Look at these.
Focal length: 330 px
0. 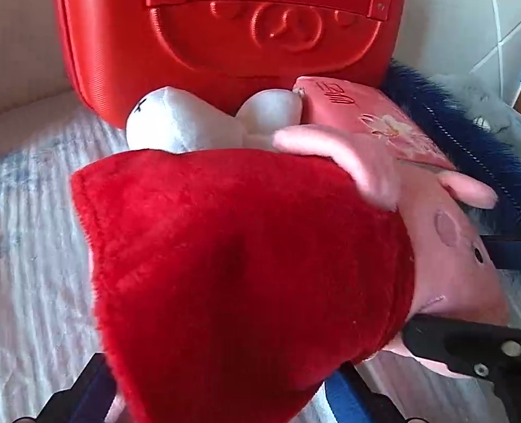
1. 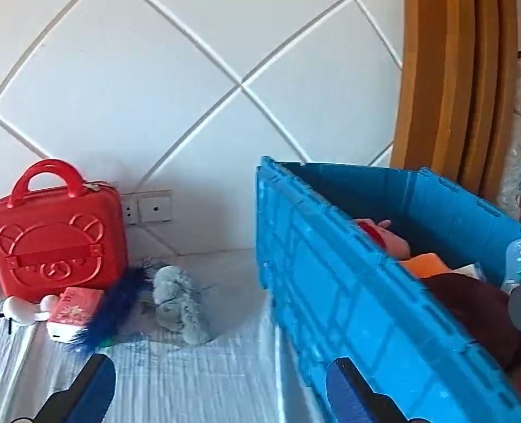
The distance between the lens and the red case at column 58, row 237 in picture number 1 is 55.1cm.
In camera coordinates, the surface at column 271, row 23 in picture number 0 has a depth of 23.3cm.
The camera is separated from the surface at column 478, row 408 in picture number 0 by 13.5cm.
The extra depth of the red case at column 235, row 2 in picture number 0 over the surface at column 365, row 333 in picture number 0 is 11.0cm.
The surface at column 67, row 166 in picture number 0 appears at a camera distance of 21.7cm.
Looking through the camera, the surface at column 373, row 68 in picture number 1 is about 80.6cm away.
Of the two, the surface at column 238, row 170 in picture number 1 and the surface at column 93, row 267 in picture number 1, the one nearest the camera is the surface at column 93, row 267 in picture number 1.
